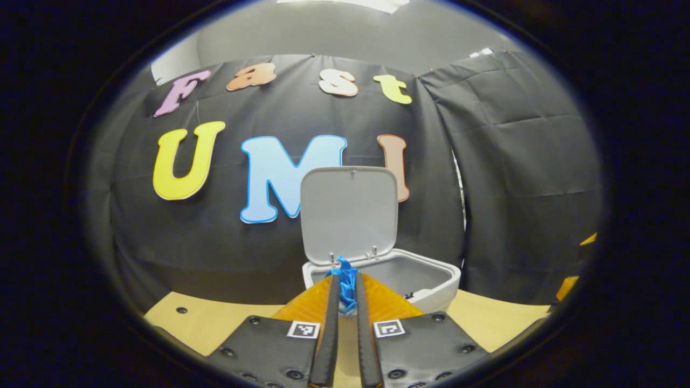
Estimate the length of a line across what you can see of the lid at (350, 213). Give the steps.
Real span ≈ 20.5 cm
Opposite edges: (301, 217), (397, 211)
Apparent span = sqrt((397 - 301)^2 + (217 - 211)^2) = 96 px
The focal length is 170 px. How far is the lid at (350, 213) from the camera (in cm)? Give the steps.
Depth = focal length * real span / apparent span = 170 * 20.5 / 96 = 36.3 cm
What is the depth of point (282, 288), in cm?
51.9
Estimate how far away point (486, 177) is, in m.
0.563
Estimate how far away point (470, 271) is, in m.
0.594
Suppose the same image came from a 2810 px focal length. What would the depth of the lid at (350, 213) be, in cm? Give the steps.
Depth = focal length * real span / apparent span = 2810 * 20.5 / 96 = 600.1 cm
